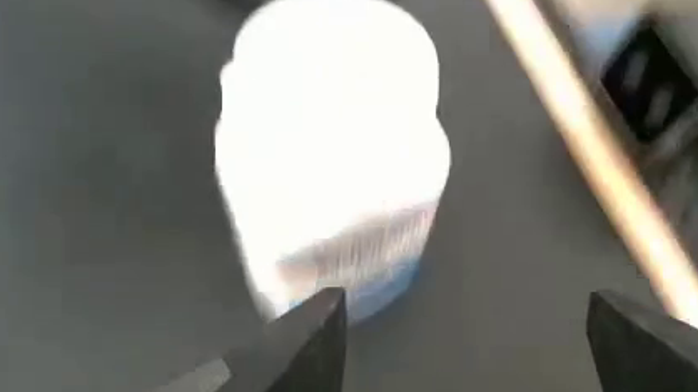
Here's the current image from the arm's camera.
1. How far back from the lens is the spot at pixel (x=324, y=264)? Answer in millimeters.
Somewhere near 125 mm.
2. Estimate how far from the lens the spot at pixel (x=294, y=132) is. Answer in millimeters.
The spot at pixel (x=294, y=132) sits about 111 mm away.
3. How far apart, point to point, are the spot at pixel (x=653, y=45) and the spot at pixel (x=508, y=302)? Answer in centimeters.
Roughly 10.4 cm in a straight line.
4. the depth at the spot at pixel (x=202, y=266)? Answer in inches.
That's 6.9 in.
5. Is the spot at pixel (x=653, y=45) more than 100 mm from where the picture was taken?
yes
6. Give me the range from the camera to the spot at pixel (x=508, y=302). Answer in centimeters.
Around 17.6 cm.
